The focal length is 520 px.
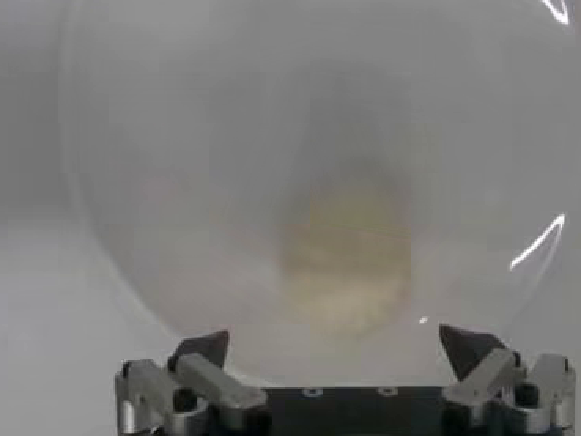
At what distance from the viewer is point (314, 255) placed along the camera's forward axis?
0.31 meters

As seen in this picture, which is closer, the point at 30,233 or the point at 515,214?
the point at 30,233

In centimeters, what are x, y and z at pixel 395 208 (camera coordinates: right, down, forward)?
(6.6, -0.6, 32.2)

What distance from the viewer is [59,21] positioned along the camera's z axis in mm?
276

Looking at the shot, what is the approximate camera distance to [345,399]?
0.529 ft

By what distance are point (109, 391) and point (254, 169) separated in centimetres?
15.0

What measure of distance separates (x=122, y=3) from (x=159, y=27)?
0.069 ft

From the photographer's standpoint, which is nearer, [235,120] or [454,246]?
[235,120]

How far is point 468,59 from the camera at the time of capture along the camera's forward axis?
1.058 ft

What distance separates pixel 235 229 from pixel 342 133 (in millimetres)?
86

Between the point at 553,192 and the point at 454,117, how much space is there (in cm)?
8.5

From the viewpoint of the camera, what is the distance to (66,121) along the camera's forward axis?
10.74 inches

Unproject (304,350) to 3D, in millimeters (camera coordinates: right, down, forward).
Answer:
(9, 77, 301)

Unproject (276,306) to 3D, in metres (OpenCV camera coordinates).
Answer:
(-0.008, 0.051, 0.304)

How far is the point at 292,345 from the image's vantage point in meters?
0.30

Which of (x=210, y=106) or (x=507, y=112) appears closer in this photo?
(x=210, y=106)

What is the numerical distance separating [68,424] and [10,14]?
0.22 m

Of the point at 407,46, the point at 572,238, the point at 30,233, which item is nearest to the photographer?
the point at 30,233

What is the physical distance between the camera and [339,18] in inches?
11.94

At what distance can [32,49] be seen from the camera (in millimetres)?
274

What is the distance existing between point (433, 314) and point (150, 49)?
0.23 meters

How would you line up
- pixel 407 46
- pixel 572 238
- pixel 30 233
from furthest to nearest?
pixel 572 238, pixel 407 46, pixel 30 233

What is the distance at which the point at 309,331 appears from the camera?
12.03 inches
